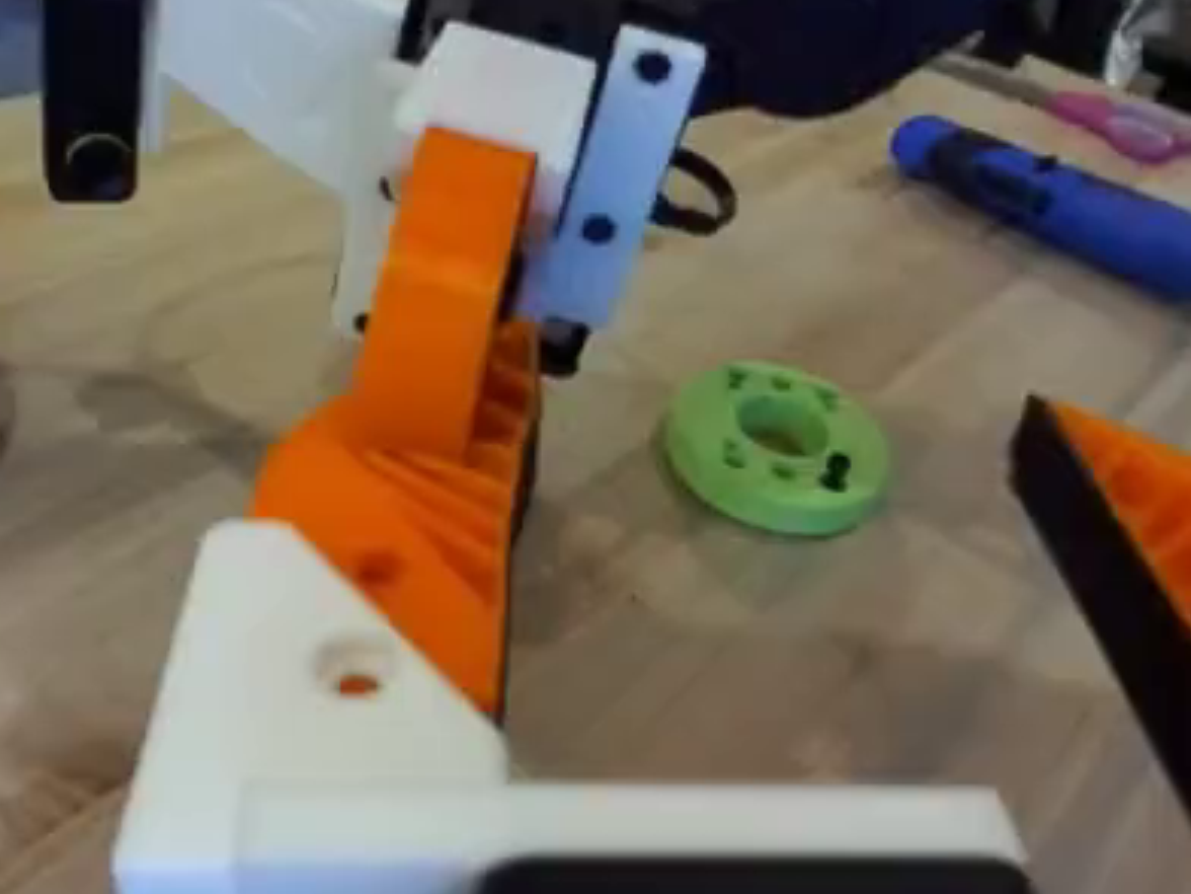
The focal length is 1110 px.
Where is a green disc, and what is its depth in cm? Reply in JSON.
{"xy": [776, 448], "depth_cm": 45.6}
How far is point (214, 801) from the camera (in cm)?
9.2
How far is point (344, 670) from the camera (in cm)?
10.9
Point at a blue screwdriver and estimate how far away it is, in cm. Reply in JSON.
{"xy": [1156, 244], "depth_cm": 60.4}
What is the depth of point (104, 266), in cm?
49.9
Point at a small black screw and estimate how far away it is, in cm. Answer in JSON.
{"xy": [654, 65], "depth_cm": 23.3}
